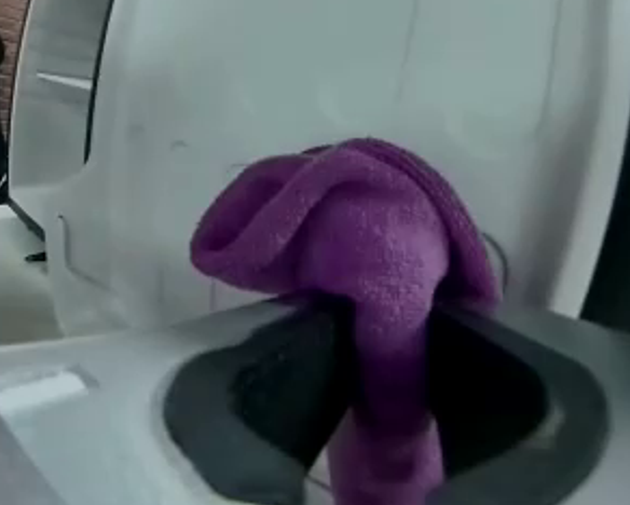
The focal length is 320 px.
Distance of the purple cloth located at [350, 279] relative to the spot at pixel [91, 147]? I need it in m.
0.25
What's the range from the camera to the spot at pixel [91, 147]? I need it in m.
0.24
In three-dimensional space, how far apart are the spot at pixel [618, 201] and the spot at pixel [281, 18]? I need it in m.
0.17
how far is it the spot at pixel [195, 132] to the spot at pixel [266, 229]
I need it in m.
0.13
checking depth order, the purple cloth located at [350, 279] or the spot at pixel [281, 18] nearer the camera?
purple cloth located at [350, 279]
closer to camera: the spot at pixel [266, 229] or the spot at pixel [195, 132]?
spot at pixel [266, 229]
